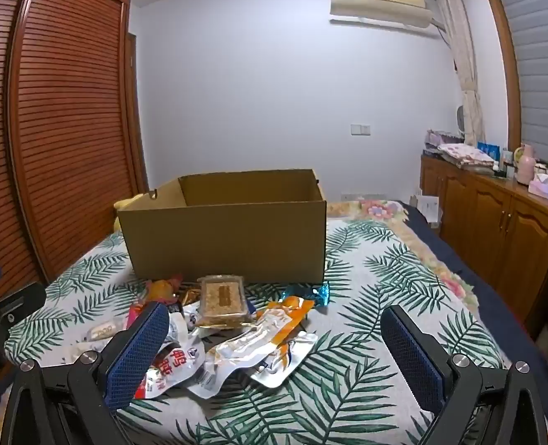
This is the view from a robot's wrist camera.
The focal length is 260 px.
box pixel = (232,229)
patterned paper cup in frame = no
